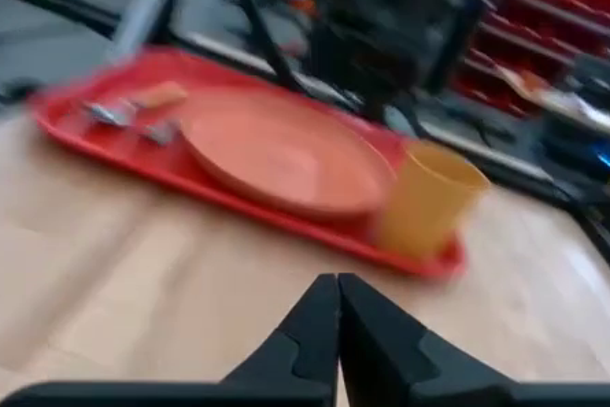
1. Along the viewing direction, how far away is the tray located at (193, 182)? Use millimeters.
It's roughly 387 millimeters from the lens.
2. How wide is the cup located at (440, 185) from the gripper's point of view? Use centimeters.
Looks like 6.3 centimeters.
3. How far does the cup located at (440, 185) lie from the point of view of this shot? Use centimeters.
Roughly 36.3 centimeters.
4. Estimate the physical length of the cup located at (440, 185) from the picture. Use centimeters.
10.5 centimeters or so.
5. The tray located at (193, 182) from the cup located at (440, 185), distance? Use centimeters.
I'd say 20.8 centimeters.
